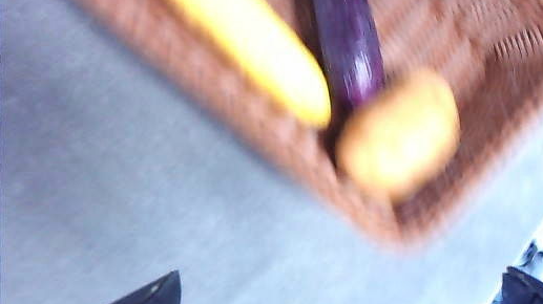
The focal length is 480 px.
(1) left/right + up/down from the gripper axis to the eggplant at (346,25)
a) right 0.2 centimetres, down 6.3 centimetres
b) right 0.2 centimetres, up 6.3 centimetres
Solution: b
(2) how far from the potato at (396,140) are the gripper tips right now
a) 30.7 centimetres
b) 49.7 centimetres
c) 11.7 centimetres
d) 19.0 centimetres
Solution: d
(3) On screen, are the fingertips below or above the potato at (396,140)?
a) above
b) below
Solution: b
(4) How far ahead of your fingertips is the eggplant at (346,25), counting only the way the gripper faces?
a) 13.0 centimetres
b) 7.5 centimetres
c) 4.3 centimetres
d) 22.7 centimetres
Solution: d
